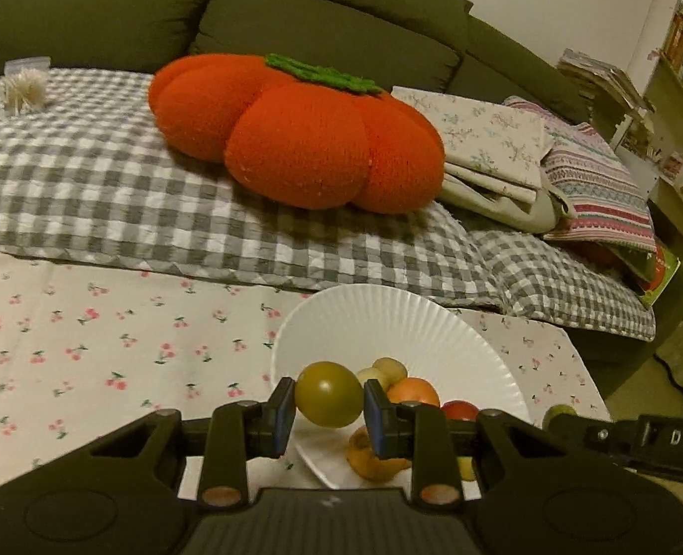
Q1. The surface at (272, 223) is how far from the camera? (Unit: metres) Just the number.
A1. 0.337

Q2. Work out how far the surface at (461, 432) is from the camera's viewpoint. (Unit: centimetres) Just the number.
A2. 9.4

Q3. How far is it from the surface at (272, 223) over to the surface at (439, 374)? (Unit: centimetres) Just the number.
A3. 20.1

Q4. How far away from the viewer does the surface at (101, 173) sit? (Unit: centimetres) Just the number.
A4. 27.7

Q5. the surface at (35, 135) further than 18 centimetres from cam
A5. yes

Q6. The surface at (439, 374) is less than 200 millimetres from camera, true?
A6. no

